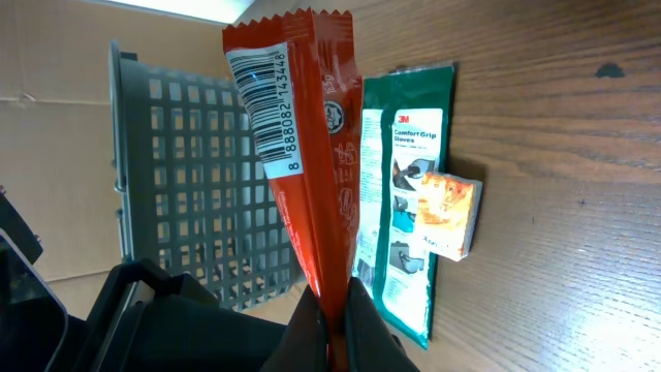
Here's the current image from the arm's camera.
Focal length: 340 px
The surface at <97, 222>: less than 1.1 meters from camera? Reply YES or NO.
YES.
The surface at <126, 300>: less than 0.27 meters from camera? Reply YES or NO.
YES.
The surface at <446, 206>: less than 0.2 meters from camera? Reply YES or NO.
NO.
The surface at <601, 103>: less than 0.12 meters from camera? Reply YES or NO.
NO.
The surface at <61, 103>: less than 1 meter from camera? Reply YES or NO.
YES.
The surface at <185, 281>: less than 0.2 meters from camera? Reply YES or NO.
YES.
